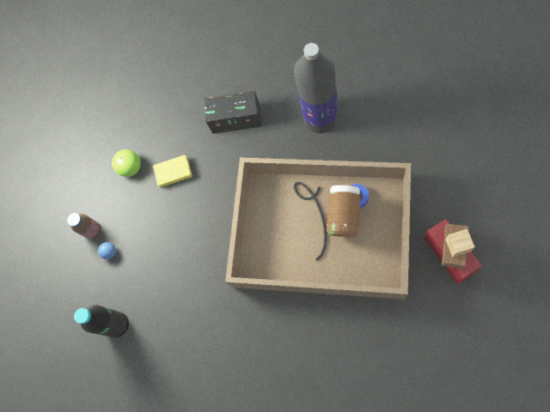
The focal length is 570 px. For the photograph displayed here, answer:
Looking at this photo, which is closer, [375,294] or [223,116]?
[375,294]

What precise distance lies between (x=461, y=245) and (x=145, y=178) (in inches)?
31.07

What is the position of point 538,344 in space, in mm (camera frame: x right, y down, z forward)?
(564, 297, 1220)

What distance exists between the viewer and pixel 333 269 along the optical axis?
132.9cm

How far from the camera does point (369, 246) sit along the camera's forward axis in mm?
1332

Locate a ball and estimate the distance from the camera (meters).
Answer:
[106,251], 1.383 meters

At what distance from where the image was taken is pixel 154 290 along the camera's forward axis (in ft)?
4.521

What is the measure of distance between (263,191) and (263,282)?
0.249 meters

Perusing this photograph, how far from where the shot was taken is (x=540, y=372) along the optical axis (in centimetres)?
120.3

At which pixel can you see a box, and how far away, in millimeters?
(233, 112), 1408 millimeters

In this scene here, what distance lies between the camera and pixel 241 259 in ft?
4.485

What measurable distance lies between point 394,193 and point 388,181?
0.110 ft

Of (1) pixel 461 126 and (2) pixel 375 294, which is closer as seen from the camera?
(2) pixel 375 294

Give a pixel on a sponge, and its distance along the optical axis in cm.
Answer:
(173, 172), 143.6 cm

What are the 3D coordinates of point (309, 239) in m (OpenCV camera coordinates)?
(0.083, 0.079, 1.358)

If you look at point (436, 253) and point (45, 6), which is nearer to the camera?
point (436, 253)

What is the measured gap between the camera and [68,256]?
143.6cm

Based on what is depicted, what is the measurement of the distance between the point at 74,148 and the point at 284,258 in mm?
645

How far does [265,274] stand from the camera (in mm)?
1348

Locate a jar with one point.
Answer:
[344,211]

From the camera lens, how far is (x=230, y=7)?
62.63 inches
